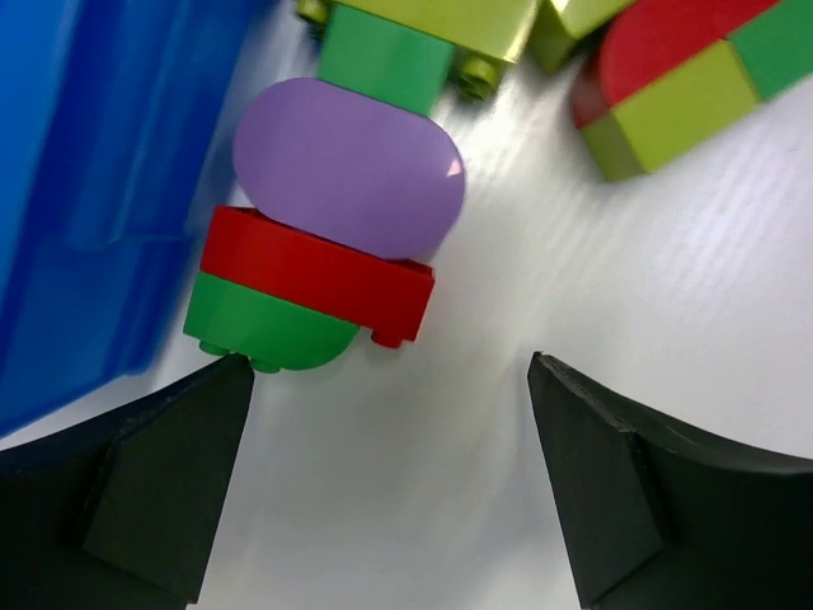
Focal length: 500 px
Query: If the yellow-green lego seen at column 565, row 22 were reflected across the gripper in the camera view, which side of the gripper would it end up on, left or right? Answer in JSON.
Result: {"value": "left"}
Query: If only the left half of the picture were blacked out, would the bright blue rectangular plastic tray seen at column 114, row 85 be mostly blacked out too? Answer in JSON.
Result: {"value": "yes"}
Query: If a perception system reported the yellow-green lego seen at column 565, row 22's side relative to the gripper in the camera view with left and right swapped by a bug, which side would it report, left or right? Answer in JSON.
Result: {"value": "left"}
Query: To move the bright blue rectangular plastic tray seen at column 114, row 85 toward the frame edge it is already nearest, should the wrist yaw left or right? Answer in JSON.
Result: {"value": "right"}
